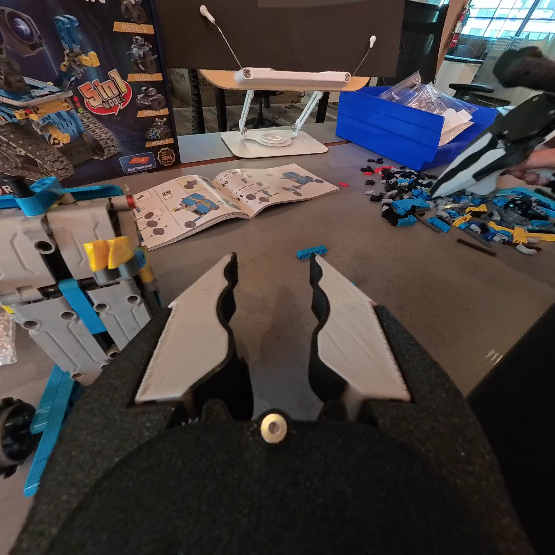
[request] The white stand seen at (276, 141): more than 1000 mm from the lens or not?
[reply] No.
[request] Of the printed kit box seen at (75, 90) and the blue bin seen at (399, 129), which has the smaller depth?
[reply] The printed kit box is closer to the camera.
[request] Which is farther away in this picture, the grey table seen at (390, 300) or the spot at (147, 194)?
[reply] The spot at (147, 194) is deeper.
